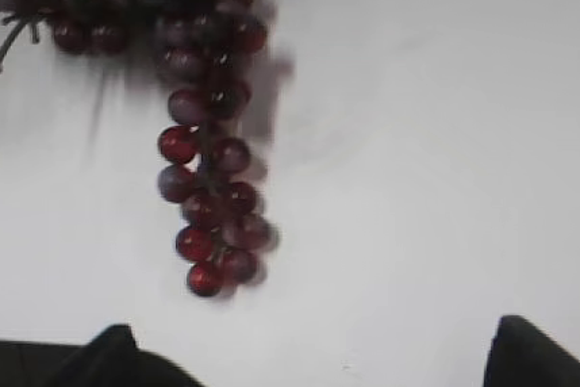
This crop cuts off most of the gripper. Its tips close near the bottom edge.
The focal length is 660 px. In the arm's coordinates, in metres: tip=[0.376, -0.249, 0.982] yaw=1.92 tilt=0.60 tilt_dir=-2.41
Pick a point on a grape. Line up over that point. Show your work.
Grape: pixel (204, 141)
Going straight down, the gripper lands at: (409, 341)
Error right in the picture ~ -0.085 m
Error up in the picture ~ 0.090 m
Picture right, in the arm's axes = (cos(yaw), sin(yaw)) = (cos(1.92), sin(1.92)) = (-0.342, 0.940)
Picture up, in the arm's axes = (-sin(yaw), cos(yaw)) = (-0.940, -0.342)
Move = error right * picture right + error up * picture up = -0.085 * (-0.342, 0.940) + 0.090 * (-0.940, -0.342) = (-0.056, -0.111) m
Goal = tip + move = (0.376, -0.249) + (-0.056, -0.111) = (0.320, -0.360) m
Length of the move = sqrt((-0.056)**2 + (-0.111)**2) = 0.124 m
Lined up already (within 0.02 m)? 0.124 >= 0.02, so no
